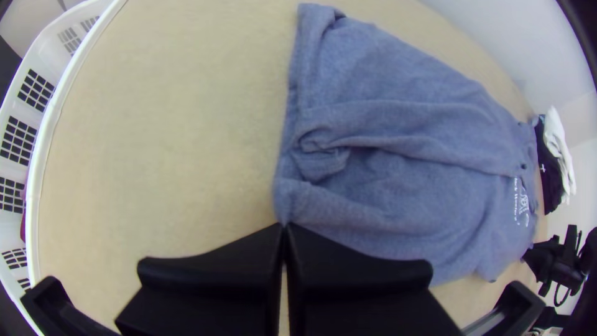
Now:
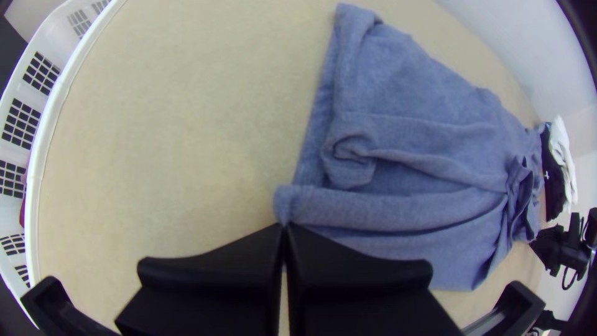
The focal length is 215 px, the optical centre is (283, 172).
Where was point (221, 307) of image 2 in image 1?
on the gripper
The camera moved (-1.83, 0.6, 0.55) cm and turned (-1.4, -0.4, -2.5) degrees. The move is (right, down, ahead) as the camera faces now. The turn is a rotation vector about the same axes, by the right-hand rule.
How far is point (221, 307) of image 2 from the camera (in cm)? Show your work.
Same point in image 1: it moves with the camera, so can't triangulate
Depth by eye ≈ 3.6 cm
